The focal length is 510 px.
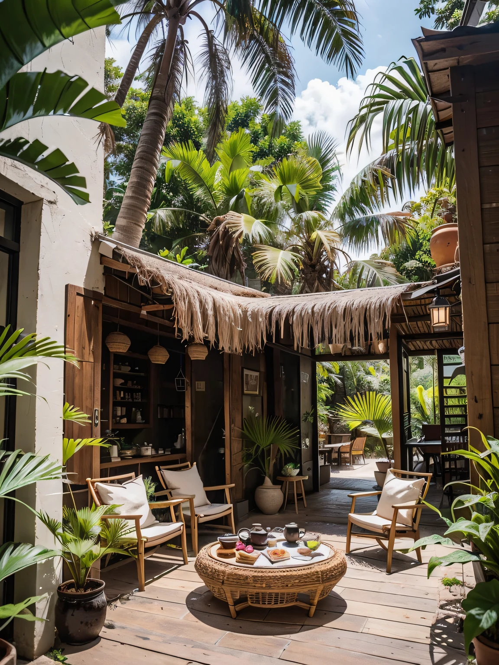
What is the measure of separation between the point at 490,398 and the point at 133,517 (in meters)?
2.64

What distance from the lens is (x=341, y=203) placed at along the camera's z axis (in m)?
11.0

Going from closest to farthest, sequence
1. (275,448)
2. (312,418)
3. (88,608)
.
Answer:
1. (88,608)
2. (275,448)
3. (312,418)

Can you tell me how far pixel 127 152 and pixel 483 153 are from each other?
13.9 metres

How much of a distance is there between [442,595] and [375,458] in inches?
431

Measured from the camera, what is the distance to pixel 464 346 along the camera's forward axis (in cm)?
245

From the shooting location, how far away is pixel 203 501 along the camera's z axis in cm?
517

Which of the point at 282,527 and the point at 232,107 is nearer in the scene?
the point at 282,527

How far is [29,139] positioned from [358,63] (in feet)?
16.7

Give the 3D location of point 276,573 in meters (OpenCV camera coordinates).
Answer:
(0.17, 1.52, 3.20)

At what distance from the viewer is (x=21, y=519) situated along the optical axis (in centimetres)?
295

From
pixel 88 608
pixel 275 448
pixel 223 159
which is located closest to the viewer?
pixel 88 608

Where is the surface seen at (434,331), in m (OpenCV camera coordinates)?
(2.57, -0.02, 7.07)

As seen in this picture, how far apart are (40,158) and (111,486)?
8.04 feet

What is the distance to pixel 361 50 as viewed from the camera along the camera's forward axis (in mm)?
6684

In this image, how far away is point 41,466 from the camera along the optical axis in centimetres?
241

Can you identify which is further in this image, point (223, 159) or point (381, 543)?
point (223, 159)

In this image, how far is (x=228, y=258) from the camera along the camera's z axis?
29.2ft

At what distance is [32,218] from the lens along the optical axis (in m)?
3.17

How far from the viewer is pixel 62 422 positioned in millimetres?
3254

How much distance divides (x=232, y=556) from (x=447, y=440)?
203 inches

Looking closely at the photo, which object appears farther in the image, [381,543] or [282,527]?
[282,527]

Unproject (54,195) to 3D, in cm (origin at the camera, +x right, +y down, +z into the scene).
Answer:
(-127, -90, 332)
